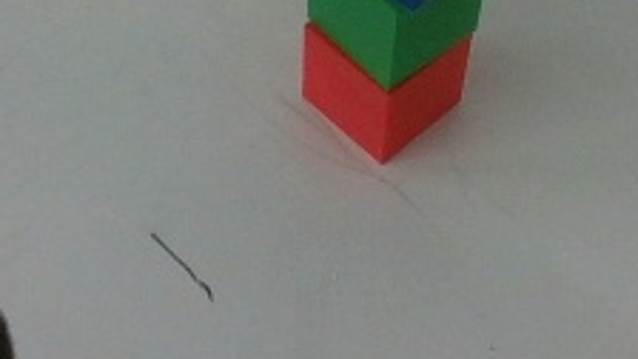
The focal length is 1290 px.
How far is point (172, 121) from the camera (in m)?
0.555
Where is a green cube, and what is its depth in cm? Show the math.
Location: (391, 38)
Edges: (309, 5), (472, 33)
Size in pixels = sqrt((472 - 309)^2 + (33 - 5)^2) = 165 px
Real size ≈ 6.6 cm
Distance = focal length * real size / size in pixels = 1290 * 6.6 / 165 = 51.6 cm
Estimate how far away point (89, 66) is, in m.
0.569
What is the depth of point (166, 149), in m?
0.546
